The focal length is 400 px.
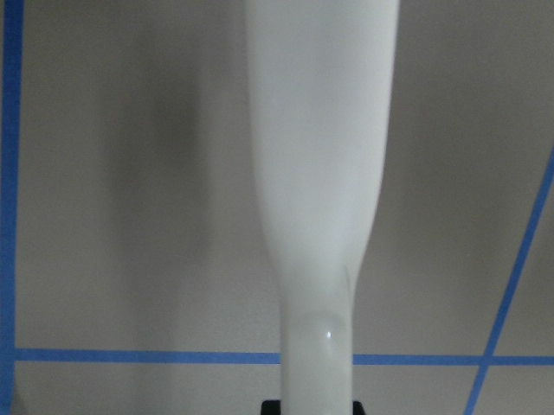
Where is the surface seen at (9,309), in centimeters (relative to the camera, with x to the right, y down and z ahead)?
(-18.1, 7.0, 26.8)

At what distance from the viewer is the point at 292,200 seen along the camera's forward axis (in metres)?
0.113

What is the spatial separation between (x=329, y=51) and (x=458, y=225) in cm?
25.8

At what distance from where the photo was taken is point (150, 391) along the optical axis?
1.002 ft

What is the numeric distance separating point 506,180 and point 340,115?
0.267m

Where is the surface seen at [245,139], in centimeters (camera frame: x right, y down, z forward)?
(-2.2, -4.5, 27.0)

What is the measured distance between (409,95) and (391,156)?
44 mm

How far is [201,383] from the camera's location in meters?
0.312

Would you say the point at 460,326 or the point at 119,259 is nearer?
the point at 119,259

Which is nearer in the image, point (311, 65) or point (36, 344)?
point (311, 65)

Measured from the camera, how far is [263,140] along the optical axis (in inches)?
4.63

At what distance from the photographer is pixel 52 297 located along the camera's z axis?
0.271 m

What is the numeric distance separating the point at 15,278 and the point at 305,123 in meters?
0.248

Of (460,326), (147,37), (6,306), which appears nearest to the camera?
(147,37)

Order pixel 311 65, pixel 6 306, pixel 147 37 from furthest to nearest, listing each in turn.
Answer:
pixel 6 306 → pixel 147 37 → pixel 311 65

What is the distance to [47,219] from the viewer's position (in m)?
0.257

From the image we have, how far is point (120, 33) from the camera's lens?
238mm

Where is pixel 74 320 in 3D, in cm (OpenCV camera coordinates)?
(-14.2, 8.0, 27.9)

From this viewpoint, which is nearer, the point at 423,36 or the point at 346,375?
the point at 346,375

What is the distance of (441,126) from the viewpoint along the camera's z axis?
29.6cm

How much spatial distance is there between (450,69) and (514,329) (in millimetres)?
243

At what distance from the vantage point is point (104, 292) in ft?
0.912

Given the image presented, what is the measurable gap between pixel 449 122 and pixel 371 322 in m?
0.169
